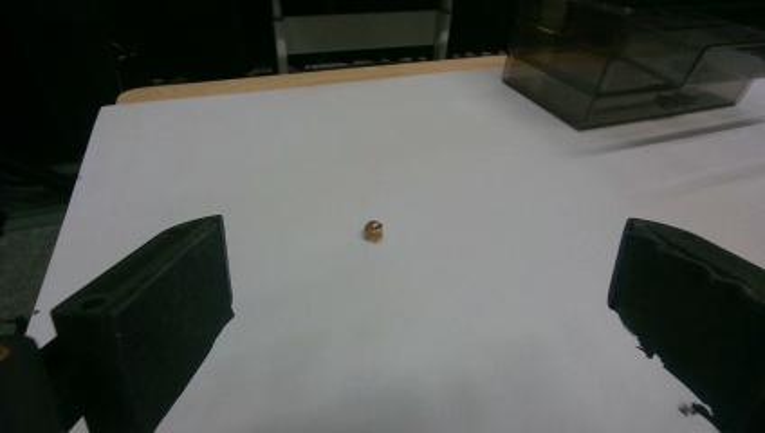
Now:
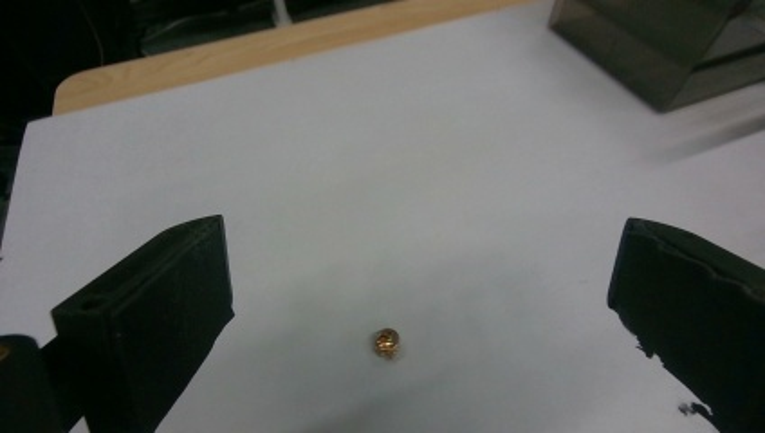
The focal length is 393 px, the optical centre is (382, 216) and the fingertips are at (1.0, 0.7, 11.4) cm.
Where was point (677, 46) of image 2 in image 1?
[583, 81]
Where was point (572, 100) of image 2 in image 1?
[516, 121]
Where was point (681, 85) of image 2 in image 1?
[589, 108]
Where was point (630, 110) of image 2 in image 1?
[557, 129]
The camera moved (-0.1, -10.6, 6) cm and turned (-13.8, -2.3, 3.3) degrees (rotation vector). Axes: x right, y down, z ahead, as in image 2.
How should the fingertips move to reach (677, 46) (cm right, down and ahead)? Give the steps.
Match in image 1: (583, 81)
Lens distortion: small
Without the rotation = (583, 81) rotated by (13.8, 2.3, -3.3) degrees = (619, -56)
Shift in y = -56 − 46 = -102 px
Pixels from centre = -56 − 216 = -272 px
Depth = (focal length × move down − pixels from centre × move ahead) / shift = (393 × (-10.6) − (-272) × 6) / (-102) = (-4165.8 − (-1632)) / (-102) = -2533.8 / (-102) = 24.8 cm
Right of the camera ≈ 18.8 cm
Down from the camera ≈ -11.0 cm
Offset = (right, down, depth) − fingertips = (18.8, -11.0, 24.8) − (1.0, 0.7, 11.4) = (17.8, -11.7, 13.4) cm
Would closing now pinch that exact spot? no
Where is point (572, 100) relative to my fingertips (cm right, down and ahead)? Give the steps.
Match in image 1: (516, 121)
Lens distortion: small
Without the rotation = (516, 121) rotated by (13.8, 2.3, -3.3) degrees = (539, 1)
Shift in y = 1 − 100 = -99 px
Pixels from centre = 1 − 216 = -215 px
Depth = (focal length × move down − pixels from centre × move ahead) / shift = (393 × (-10.6) − (-215) × 6) / (-99) = (-4165.8 − (-1290)) / (-99) = -2875.8 / (-99) = 29.0 cm
Right of the camera ≈ 14.2 cm
Down from the camera ≈ -8.7 cm
Offset = (right, down, depth) − fingertips = (14.2, -8.7, 29.0) − (1.0, 0.7, 11.4) = (13.2, -9.4, 17.6) cm
Would closing now pinch that exact spot? no
